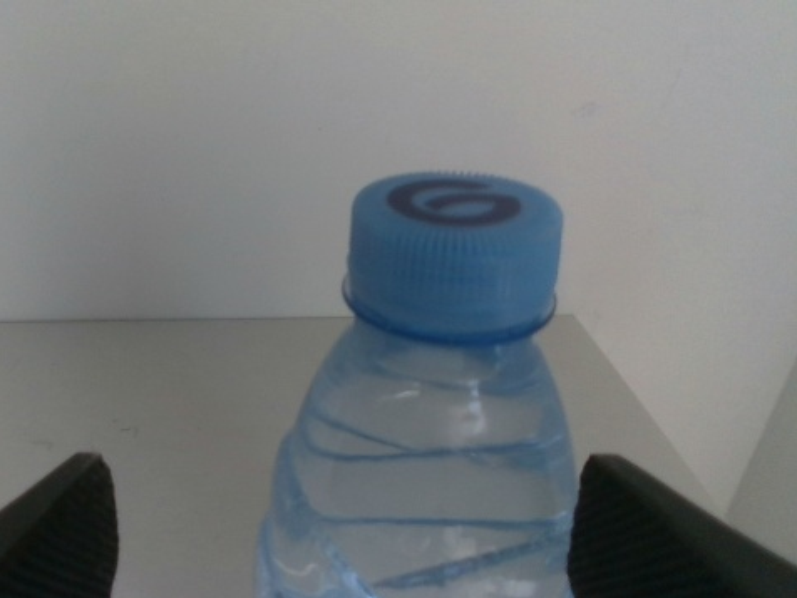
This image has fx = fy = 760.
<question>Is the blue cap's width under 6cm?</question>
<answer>No.</answer>
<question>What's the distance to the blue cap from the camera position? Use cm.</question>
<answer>Depth: 36.8cm.</answer>
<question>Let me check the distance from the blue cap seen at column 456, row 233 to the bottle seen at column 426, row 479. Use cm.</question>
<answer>12.7cm</answer>
